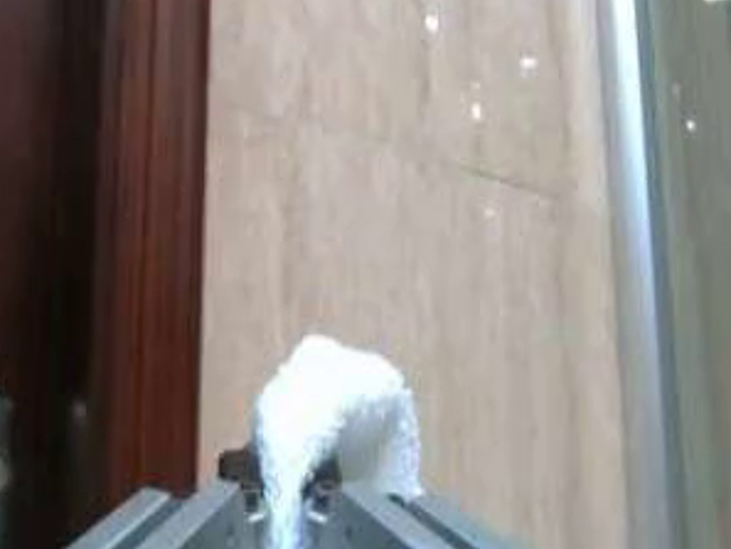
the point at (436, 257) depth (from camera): 71.3 cm.
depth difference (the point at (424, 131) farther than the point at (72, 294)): 16.6 cm.
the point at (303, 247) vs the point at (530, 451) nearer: The point at (303, 247).
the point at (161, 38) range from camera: 55.6 cm.
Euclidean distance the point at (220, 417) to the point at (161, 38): 20.8 cm.
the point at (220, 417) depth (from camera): 56.3 cm.
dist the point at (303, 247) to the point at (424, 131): 16.2 cm.
